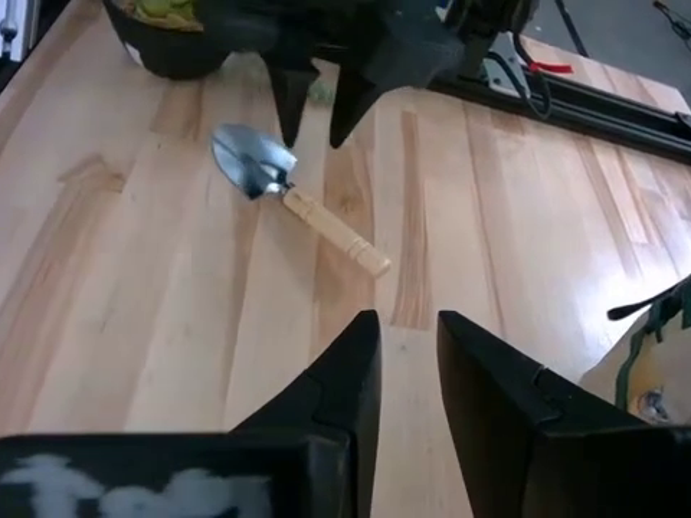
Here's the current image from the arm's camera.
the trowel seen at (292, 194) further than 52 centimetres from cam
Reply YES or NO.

NO

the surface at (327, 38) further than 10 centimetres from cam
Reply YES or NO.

YES

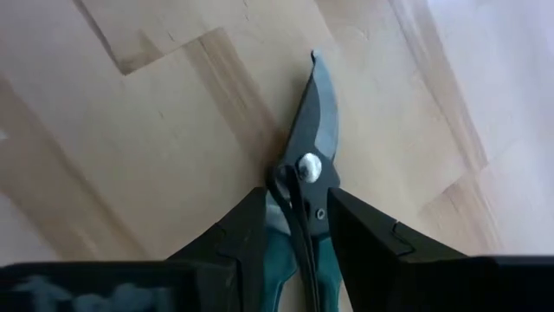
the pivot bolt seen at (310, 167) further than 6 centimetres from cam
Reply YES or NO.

YES

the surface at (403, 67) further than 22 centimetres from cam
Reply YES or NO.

NO

